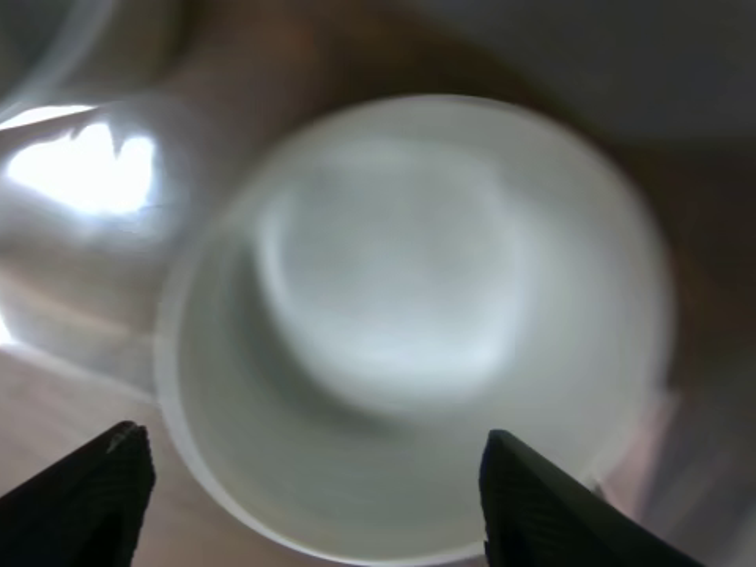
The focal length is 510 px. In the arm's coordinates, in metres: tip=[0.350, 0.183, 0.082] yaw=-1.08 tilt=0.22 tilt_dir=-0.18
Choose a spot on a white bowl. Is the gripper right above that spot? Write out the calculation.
White bowl: at (416, 301)
Going straight down, the gripper lands at: (274, 311)
Error right in the picture ≈ 0.052 m
Error up in the picture ≈ 0.003 m
Picture right, in the arm's axes = (cos(yaw), sin(yaw)) = (cos(-1.08), sin(-1.08)) = (0.471, -0.882)
Picture up, in the arm's axes = (-sin(yaw), cos(yaw)) = (0.882, 0.471)
Move = error right × picture right + error up × picture up = 0.052 × (0.471, -0.882) + 0.003 × (0.882, 0.471) = (0.027, -0.044) m
Target = tip + move = (0.350, 0.183) + (0.027, -0.044) = (0.377, 0.139) m
Distance to move = √(0.027² + (-0.044)²) = 0.052 m
Lined up (within 0.02 m)? 0.052 ≥ 0.02, so no
